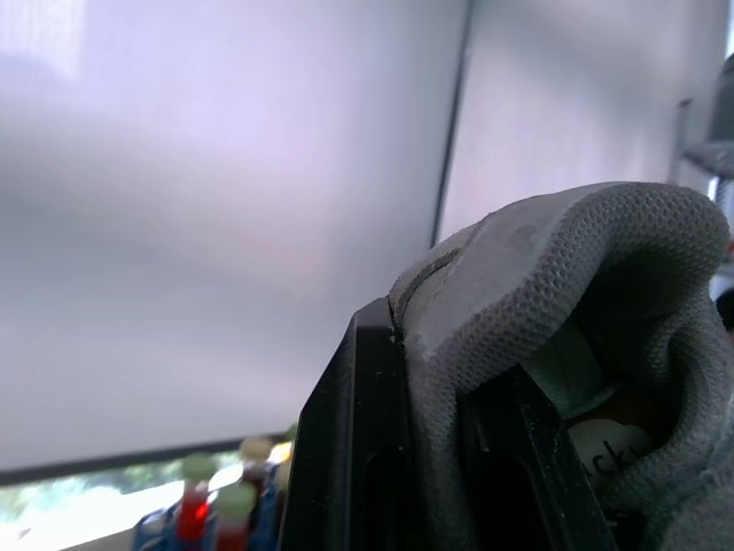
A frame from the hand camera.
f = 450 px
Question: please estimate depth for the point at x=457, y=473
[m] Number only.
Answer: 0.061

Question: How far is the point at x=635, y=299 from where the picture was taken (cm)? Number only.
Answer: 7.4

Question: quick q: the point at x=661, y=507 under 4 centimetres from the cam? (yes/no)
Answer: no

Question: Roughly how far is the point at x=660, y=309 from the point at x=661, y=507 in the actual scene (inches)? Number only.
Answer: 1.2

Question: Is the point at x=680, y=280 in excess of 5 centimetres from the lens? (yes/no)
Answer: yes

